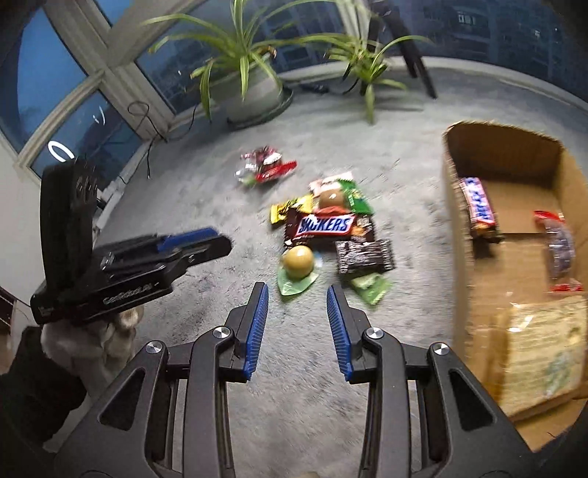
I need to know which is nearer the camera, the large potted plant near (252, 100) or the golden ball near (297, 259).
The golden ball
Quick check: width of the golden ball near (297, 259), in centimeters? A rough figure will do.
3cm
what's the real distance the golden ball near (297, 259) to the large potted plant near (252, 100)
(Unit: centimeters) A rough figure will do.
31cm
